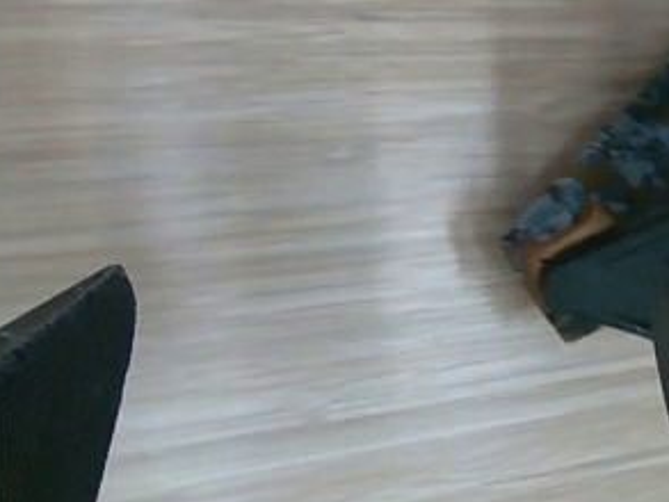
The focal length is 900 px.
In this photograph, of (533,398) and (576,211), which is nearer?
(576,211)

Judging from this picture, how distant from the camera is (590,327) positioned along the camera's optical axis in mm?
251

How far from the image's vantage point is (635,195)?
0.259 m

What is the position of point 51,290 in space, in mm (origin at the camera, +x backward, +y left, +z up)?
(-236, 71, -10)

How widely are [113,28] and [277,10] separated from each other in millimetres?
44

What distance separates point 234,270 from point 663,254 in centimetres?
11.4

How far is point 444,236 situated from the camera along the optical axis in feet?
0.869

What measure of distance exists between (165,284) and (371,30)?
9.0cm

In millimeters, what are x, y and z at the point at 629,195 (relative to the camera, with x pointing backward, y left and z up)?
(-260, -88, 17)

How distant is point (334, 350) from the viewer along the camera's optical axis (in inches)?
10.19

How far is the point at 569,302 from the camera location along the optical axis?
24.1 centimetres

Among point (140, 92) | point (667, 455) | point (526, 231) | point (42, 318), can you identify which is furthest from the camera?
point (667, 455)

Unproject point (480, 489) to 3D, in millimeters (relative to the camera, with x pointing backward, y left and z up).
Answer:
(-277, -45, -73)

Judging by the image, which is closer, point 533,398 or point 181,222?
point 181,222

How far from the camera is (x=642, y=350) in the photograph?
0.289 m

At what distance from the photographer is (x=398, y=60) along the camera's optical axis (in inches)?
10.04

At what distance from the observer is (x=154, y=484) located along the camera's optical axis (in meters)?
0.249

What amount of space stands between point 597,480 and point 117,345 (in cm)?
19.5

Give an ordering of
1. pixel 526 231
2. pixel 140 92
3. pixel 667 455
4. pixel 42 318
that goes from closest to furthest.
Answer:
pixel 42 318
pixel 140 92
pixel 526 231
pixel 667 455

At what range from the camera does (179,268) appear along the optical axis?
0.244 m

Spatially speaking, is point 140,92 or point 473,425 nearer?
point 140,92

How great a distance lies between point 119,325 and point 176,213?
98 millimetres

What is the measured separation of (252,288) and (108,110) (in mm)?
61
